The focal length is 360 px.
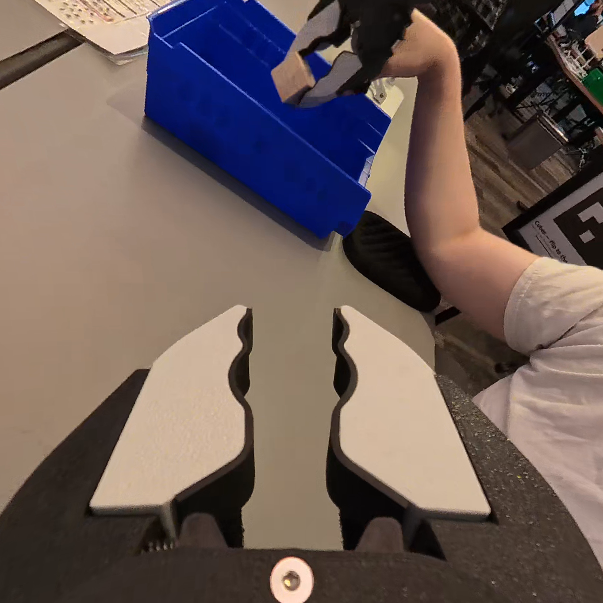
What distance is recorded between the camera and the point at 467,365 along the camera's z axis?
1.833 m

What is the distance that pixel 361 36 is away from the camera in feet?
1.387

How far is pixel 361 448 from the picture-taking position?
7.1cm

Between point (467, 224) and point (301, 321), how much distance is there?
28.2cm

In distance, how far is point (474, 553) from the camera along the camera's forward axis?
5.4cm

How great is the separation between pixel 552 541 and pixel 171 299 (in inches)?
13.02

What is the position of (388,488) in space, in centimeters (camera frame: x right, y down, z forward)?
(1.6, 3.5, 6.3)

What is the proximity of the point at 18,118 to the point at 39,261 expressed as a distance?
160 mm

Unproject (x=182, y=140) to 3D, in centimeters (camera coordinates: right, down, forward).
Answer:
(-14.6, -19.2, 45.1)

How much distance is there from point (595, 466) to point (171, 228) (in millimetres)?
481

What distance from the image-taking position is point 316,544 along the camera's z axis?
11.53 inches

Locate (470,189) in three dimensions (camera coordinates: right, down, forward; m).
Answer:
(0.230, -0.149, 0.508)

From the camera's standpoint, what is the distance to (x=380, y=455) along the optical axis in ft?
0.230

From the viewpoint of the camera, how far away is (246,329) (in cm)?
12.1

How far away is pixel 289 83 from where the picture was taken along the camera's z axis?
1.519ft

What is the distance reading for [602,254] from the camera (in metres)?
0.729
